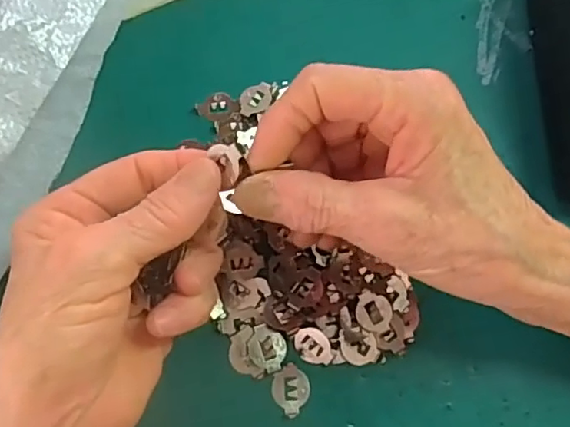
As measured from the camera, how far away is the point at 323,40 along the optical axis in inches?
12.32

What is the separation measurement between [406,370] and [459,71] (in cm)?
15.6

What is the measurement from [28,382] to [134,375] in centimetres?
4.0

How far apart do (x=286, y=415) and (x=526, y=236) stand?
0.131 m

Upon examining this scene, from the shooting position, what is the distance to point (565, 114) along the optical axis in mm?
285

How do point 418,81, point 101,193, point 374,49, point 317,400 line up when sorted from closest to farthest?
point 418,81, point 101,193, point 317,400, point 374,49

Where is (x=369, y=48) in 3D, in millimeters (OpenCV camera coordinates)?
(47, -92, 312)

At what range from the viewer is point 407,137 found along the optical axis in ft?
0.647

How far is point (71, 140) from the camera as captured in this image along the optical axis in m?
0.290

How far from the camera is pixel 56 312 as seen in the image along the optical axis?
183 millimetres

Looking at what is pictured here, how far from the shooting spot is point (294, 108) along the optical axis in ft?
0.676

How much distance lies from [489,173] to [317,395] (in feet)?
0.418

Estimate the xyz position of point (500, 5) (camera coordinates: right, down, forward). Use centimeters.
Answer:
(12.1, -11.8, 31.4)

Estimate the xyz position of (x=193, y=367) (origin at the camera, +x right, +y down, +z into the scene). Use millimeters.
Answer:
(-40, 66, 262)

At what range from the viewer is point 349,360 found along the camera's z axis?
266 mm

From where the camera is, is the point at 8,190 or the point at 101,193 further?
the point at 8,190

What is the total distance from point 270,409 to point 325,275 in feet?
0.206

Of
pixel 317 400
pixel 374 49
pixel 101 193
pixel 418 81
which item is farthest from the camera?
pixel 374 49

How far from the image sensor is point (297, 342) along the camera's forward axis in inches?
10.45

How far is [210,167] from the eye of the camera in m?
0.214

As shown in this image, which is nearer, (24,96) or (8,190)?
(24,96)

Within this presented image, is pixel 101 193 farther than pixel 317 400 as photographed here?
No

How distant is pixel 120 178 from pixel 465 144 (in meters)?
0.130
